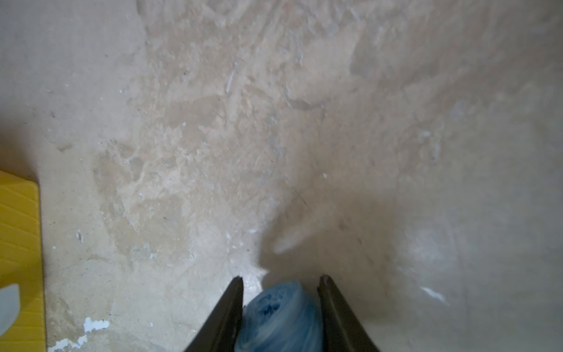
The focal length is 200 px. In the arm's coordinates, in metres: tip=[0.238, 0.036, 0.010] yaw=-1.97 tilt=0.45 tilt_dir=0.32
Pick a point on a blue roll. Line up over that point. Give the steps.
Blue roll: pixel (282, 321)
Where the gripper would land: (281, 287)
Error right in the picture ≈ 0.004 m
Error up in the picture ≈ -0.003 m
Picture right, in the arm's axes = (cos(yaw), sin(yaw)) = (cos(-1.97), sin(-1.97)) = (-0.389, -0.921)
Picture up, in the arm's axes = (-sin(yaw), cos(yaw)) = (0.921, -0.389)
Move = error right · picture right + error up · picture up = 0.004 · (-0.389, -0.921) + (-0.003) · (0.921, -0.389) = (-0.004, -0.003) m
Target = tip + move = (0.238, 0.036) + (-0.004, -0.003) = (0.234, 0.033) m
Distance to move = √((-0.004)² + (-0.003)²) = 0.005 m
Lined up before moving (within 0.02 m)? 0.005 < 0.02, so yes
